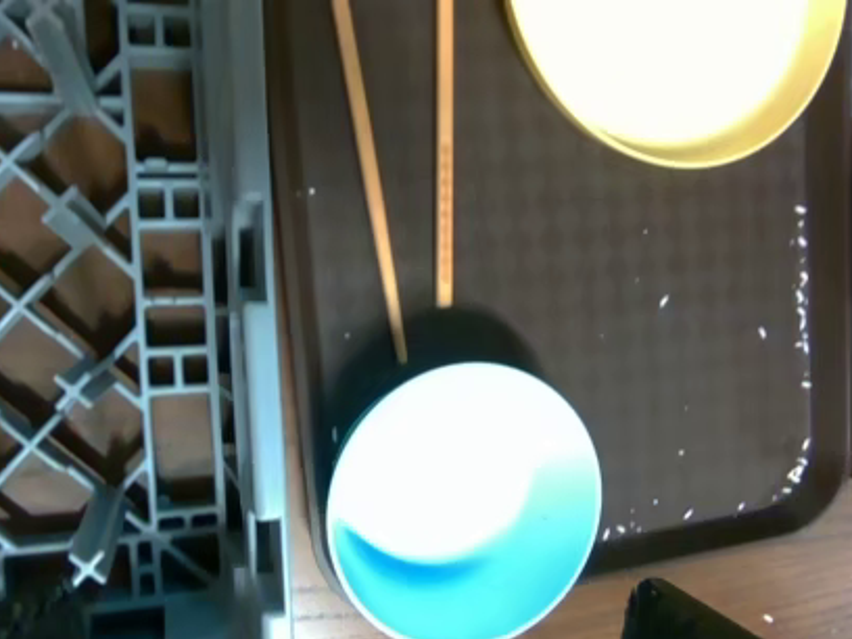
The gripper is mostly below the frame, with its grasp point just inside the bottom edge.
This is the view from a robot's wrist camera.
The black tray located at [598, 232], relative to the gripper: left side or right side? Right
If we only count the gripper's forward direction, how far is the black tray located at [598, 232] from the fingertips? 10.1 inches
